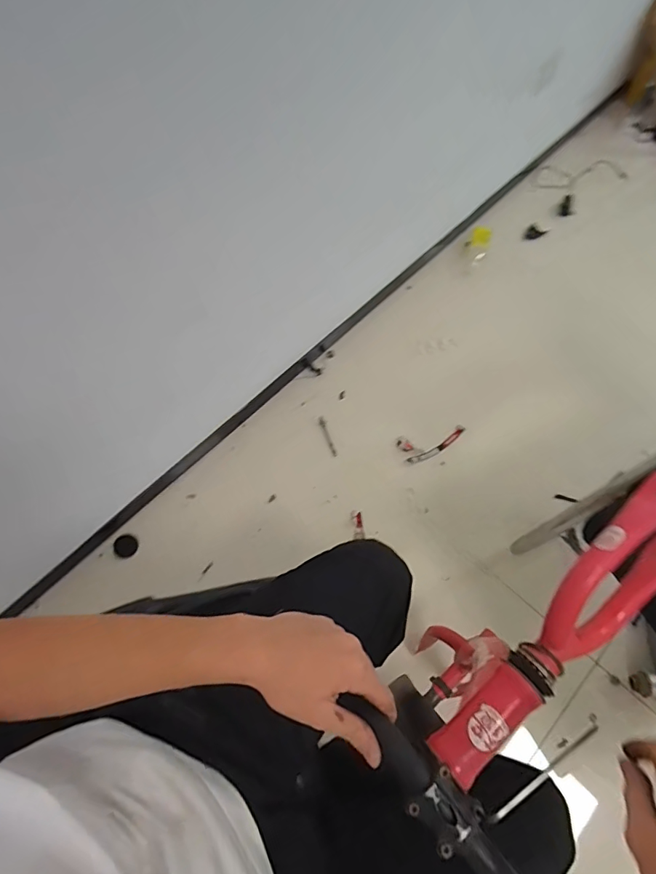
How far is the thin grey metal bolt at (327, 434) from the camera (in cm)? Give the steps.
Edges: (320, 417), (334, 457)
Real span ≈ 10.6 cm
Span in the image = √((334 − 320)² + (457 − 417)²) = 42 px
Focal length ≈ 460 px
Depth = focal length × real span / span in the image = 460 × 10.6 / 42 = 116.1 cm
